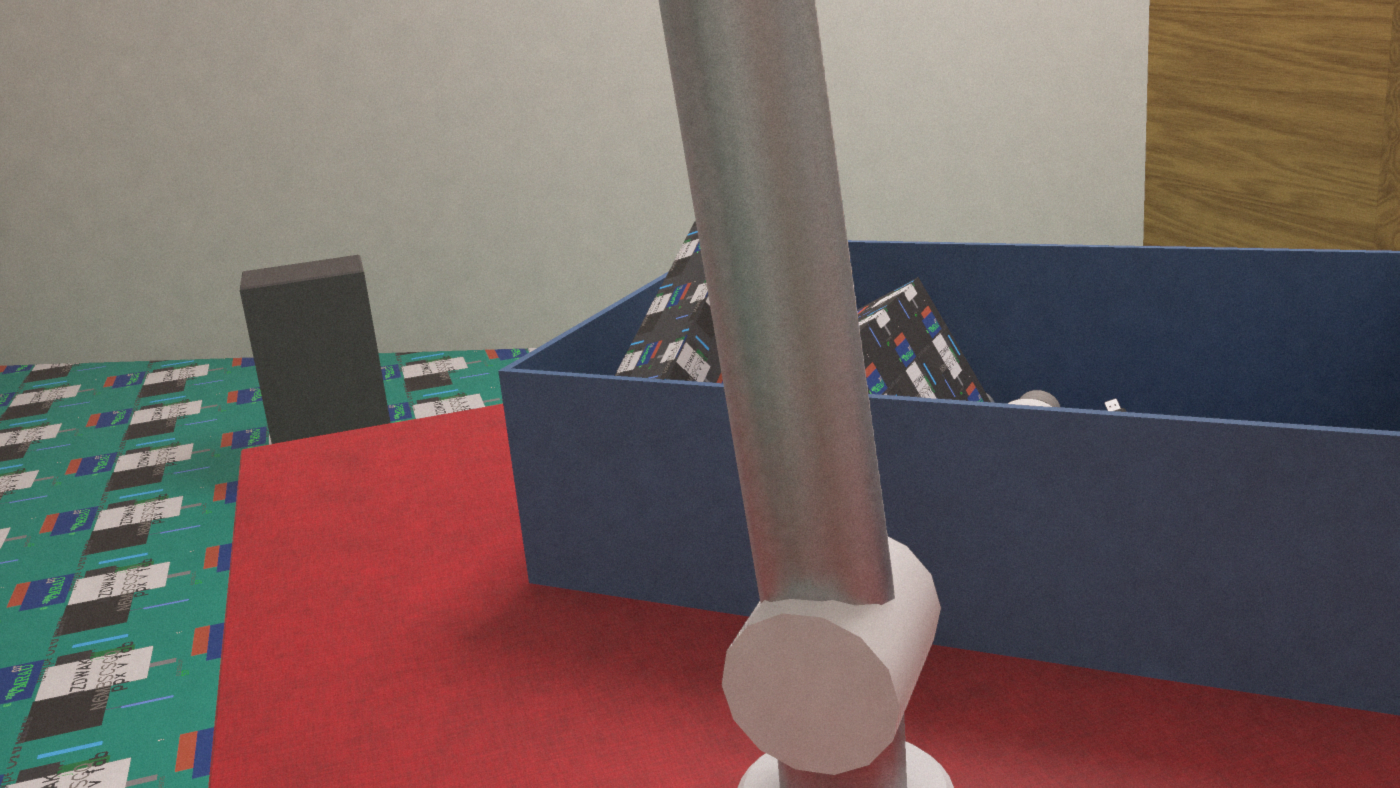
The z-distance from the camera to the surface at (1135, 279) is four feet.
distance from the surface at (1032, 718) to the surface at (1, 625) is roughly eight feet
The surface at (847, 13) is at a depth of twelve feet.
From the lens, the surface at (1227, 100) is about seven feet away.
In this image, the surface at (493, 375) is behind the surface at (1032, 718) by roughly ten feet.
